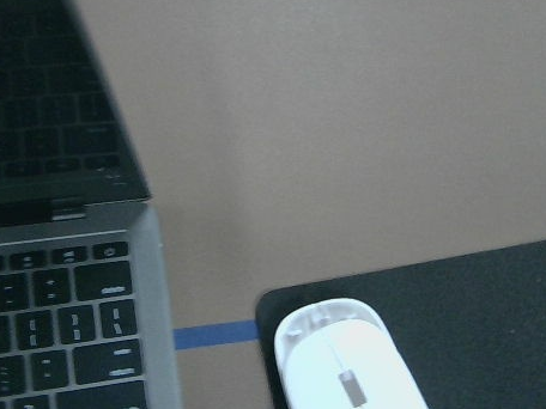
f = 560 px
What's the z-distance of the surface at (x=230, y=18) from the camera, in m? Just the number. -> 0.297
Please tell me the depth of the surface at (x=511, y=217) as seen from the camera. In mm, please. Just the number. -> 303
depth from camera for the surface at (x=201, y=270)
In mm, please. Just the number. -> 278
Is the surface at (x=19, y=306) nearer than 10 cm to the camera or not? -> Nope
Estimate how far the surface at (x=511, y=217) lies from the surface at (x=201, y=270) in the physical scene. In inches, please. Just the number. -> 6.6
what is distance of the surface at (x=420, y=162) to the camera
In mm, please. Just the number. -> 300
